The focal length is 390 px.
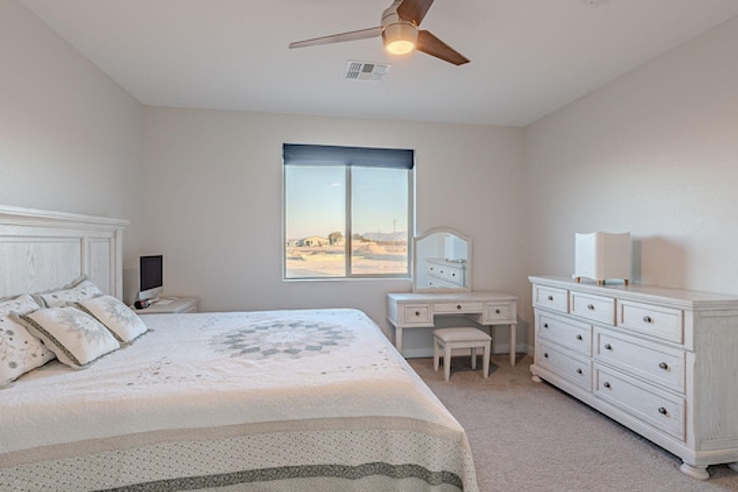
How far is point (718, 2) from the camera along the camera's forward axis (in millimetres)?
2249

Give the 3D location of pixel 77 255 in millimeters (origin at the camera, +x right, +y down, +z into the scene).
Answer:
(-1997, 69, 2657)

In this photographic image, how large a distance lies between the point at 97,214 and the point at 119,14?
1.50 meters

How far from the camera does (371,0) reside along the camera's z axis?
2.28 m

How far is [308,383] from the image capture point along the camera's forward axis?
1593mm

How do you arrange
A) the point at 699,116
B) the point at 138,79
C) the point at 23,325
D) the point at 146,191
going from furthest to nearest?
1. the point at 146,191
2. the point at 138,79
3. the point at 699,116
4. the point at 23,325

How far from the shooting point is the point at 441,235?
4.51 metres

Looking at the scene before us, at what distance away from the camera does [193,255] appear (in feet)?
13.2

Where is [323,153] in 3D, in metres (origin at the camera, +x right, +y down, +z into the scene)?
(-0.49, -1.00, 4.27)

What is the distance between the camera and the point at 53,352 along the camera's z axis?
1822mm

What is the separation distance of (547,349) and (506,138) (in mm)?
2507

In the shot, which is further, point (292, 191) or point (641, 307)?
point (292, 191)

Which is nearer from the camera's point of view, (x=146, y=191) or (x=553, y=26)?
(x=553, y=26)

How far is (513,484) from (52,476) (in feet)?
6.75

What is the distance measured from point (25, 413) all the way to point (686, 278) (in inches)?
145

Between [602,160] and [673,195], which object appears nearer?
[673,195]

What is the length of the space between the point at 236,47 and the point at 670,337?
3372 mm

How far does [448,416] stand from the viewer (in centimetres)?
159

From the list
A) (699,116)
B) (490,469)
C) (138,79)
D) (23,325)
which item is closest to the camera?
(23,325)

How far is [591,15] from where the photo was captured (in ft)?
7.85

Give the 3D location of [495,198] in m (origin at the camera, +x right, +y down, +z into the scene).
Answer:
(1.50, -0.56, 4.61)

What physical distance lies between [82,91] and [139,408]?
2612 mm

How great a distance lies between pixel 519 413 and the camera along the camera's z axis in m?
2.90
